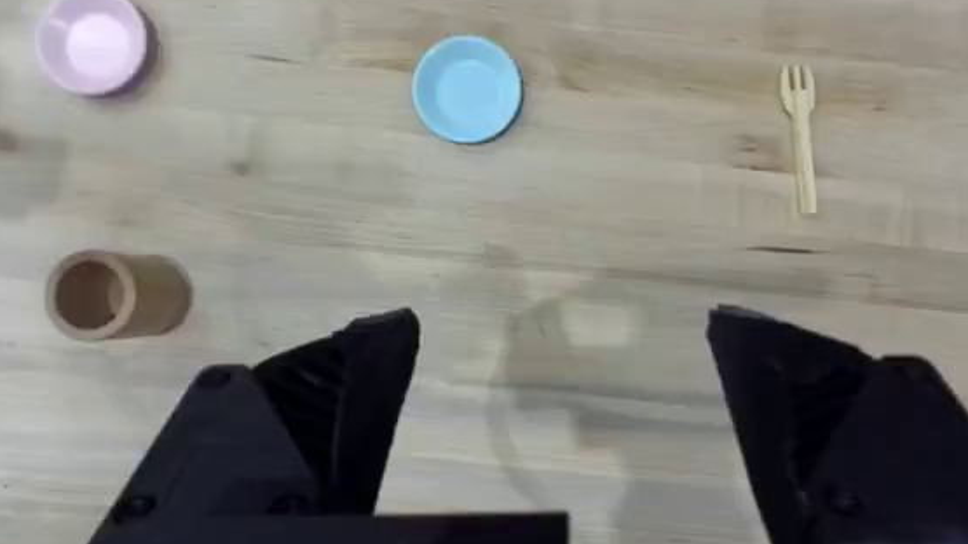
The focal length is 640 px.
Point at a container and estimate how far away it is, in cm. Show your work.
Position in the image: (114, 297)
Endpoints: (118, 253), (118, 337)
Apparent size = 337 - 253 = 84 px
True size ~ 5.4 cm
Depth = focal length * true size / apparent size = 640 * 5.4 / 84 = 41.1 cm
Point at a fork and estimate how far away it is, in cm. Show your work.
Position in the image: (799, 133)
Endpoints: (797, 65), (799, 213)
Apparent size = sqrt((799 - 797)**2 + (213 - 65)**2) = 148 px
True size ~ 11.3 cm
Depth = focal length * true size / apparent size = 640 * 11.3 / 148 = 48.9 cm
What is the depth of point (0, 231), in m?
0.461
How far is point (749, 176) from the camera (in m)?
0.481
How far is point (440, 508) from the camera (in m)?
0.464
